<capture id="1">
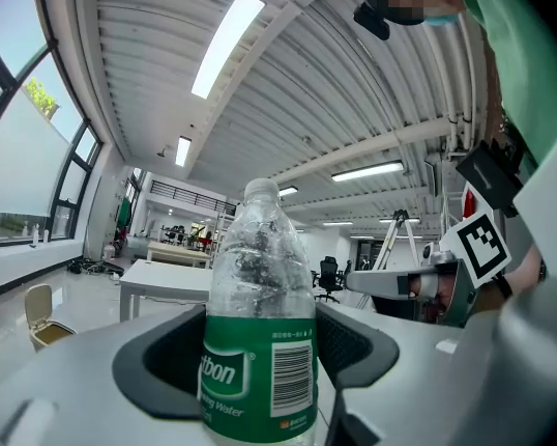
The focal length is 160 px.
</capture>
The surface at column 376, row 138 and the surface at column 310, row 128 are 3 feet apart.
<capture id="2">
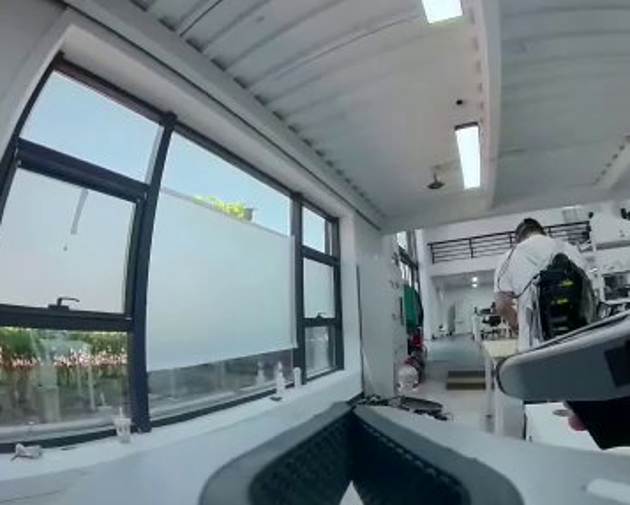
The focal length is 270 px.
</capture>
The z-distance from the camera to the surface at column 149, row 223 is 5 feet.
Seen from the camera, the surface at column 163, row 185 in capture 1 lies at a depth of 14 feet.
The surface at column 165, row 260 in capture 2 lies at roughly 5 feet from the camera.
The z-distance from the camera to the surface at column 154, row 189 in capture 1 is 14 feet.
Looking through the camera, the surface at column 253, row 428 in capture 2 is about 5 feet away.
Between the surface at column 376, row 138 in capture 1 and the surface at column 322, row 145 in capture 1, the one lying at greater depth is the surface at column 322, row 145 in capture 1.
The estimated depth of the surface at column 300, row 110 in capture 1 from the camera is 6 feet.
